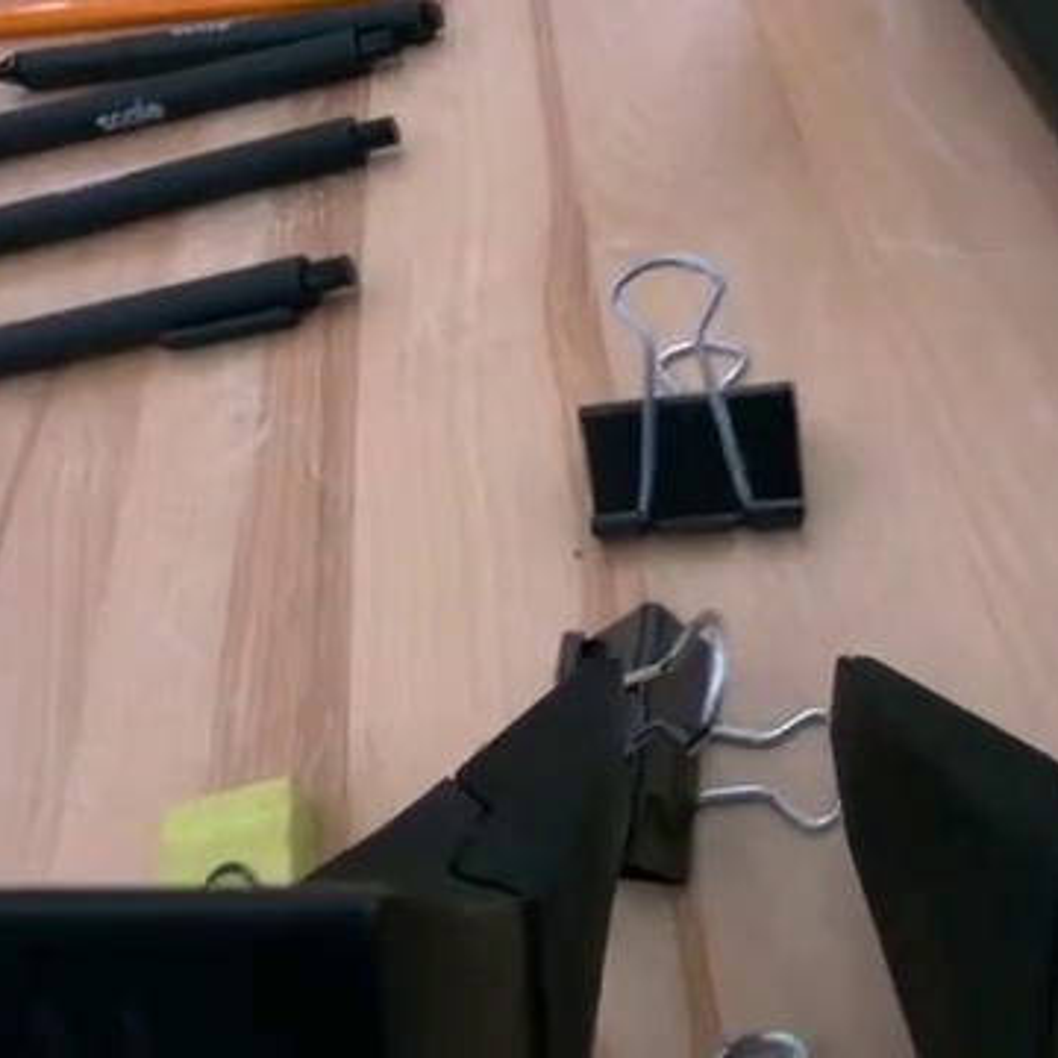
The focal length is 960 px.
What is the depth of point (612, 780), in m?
0.086
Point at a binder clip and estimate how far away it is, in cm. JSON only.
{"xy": [692, 454], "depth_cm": 14.2}
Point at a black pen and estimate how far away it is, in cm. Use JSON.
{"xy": [248, 304], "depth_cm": 19.1}
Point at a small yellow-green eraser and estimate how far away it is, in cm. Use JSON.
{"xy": [239, 833], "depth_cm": 12.8}
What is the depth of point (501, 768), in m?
0.076
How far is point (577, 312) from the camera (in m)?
0.177
